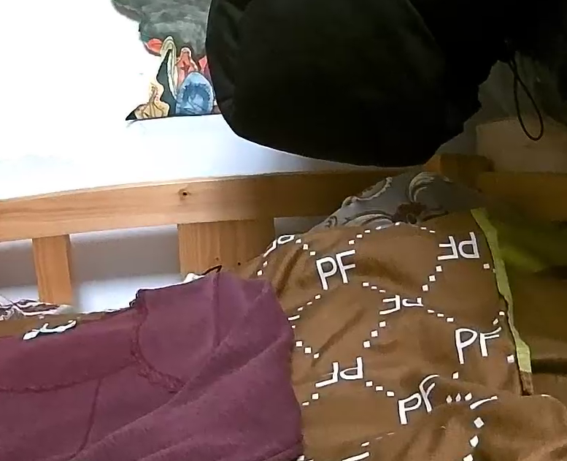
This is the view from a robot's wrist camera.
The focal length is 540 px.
<question>For this photo, is point (211, 419) or the wooden bed rail at (97, 212) closer to the camera?</question>
<answer>point (211, 419)</answer>
<question>Estimate depth: the black padded jacket at (454, 1).</question>
<answer>368 millimeters</answer>
<question>Tell me: point (44, 360) or the blanket at (418, 388), which is nearer the camera?</question>
<answer>the blanket at (418, 388)</answer>
<question>how far apart the wooden bed rail at (97, 212) and the black padded jacket at (454, 1)</question>
<answer>482 millimeters</answer>
<question>For this photo, is point (282, 418) or point (139, 137) closer to the camera?</question>
<answer>point (282, 418)</answer>
<question>Can you tell how much farther the camera is from point (169, 120) than from point (285, 334)?</question>
<answer>333 millimeters</answer>
<question>Work out how far point (431, 351) is from the camera's viewpoint.</question>
<answer>348 millimeters</answer>
<question>Estimate, in the real 3D scene, the distance from the blanket at (418, 388) to point (282, 418).</question>
<answer>88 millimeters</answer>
